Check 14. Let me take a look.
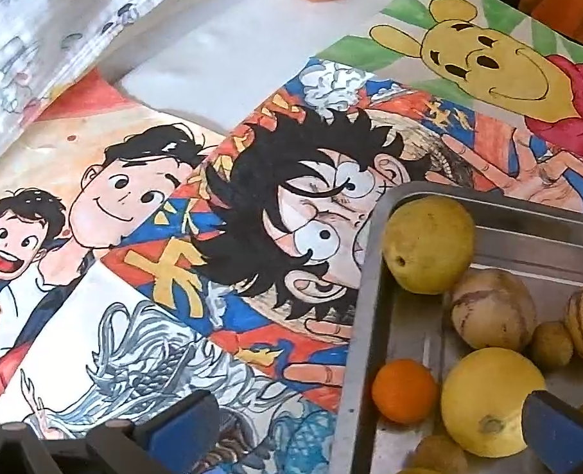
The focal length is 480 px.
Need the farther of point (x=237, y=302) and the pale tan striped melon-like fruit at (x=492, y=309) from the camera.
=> point (x=237, y=302)
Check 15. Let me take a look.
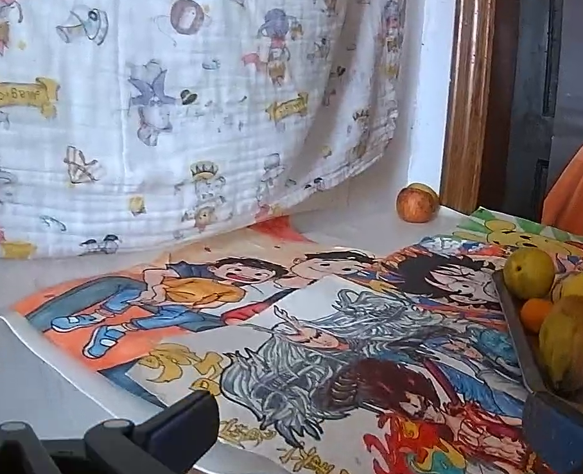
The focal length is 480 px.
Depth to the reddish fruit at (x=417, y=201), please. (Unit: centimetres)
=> 76.1
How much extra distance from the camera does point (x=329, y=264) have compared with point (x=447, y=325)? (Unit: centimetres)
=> 16.1
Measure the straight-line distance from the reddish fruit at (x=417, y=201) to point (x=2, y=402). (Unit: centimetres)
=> 65.6
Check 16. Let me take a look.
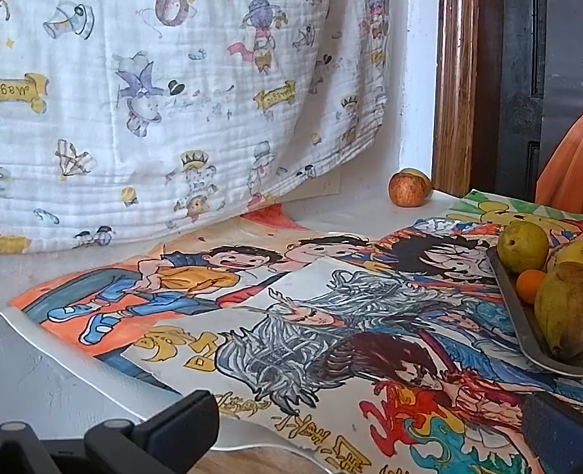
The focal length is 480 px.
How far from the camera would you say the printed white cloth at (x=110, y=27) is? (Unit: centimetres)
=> 35.5
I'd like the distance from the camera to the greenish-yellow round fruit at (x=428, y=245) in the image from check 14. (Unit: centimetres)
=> 24.4
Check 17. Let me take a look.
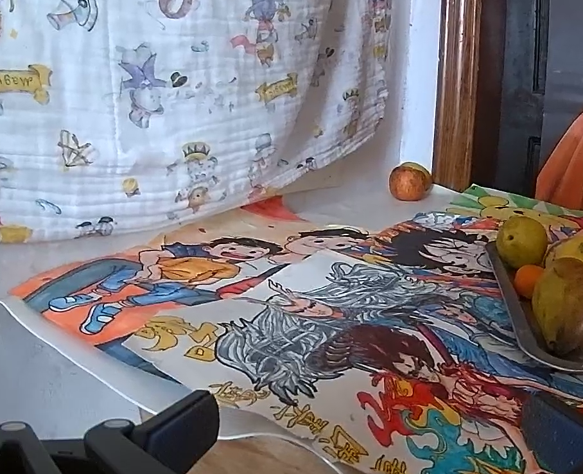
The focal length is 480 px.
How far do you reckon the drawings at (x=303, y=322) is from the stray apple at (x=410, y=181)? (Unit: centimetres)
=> 51.4
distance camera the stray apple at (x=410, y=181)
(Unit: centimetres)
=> 76.5
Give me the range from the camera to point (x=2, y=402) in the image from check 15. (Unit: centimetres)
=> 28.7
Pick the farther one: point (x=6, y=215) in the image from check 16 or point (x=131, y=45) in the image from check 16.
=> point (x=131, y=45) in the image from check 16
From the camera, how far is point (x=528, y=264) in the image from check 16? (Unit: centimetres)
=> 41.1
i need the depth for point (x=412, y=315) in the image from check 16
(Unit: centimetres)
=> 32.8
